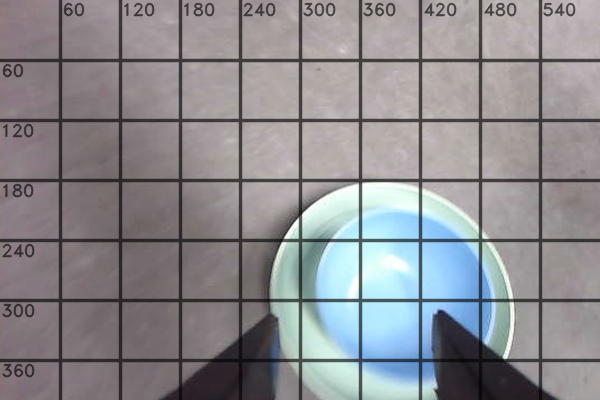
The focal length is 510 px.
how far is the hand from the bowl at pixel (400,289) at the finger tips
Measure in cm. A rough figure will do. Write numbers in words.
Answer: Thirty-one centimetres
